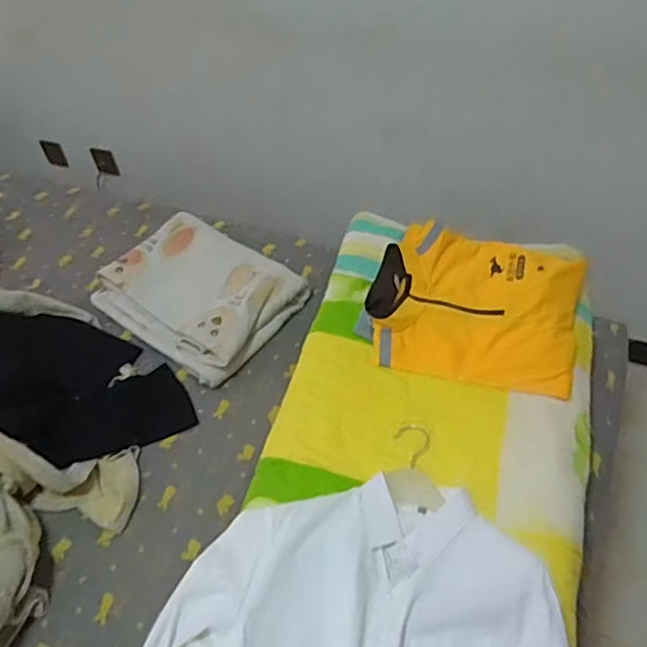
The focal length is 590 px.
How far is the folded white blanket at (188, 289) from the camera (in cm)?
123.5
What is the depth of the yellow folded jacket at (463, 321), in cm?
109.4
